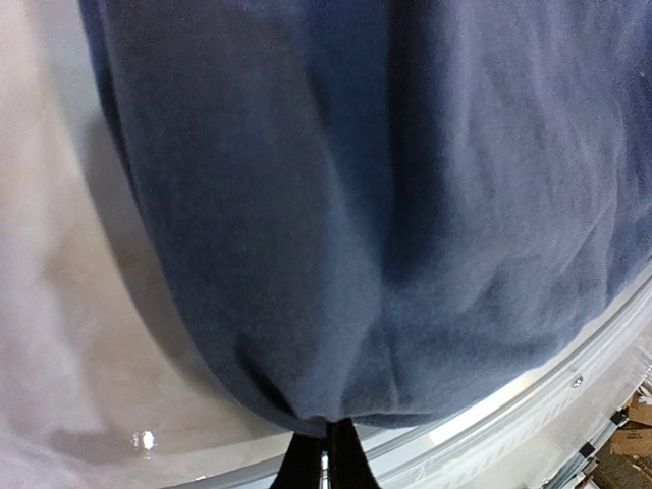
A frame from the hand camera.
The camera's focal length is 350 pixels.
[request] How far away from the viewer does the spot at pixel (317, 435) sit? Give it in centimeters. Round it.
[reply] Roughly 8 cm.
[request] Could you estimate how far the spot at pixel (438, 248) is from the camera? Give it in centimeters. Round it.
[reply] Roughly 8 cm.
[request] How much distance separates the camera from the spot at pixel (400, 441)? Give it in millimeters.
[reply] Roughly 120 mm.
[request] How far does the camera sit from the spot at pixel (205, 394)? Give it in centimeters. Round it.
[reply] Roughly 8 cm.
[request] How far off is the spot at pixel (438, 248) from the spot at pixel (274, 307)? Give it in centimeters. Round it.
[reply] Roughly 4 cm.
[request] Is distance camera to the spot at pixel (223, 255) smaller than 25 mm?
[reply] No.
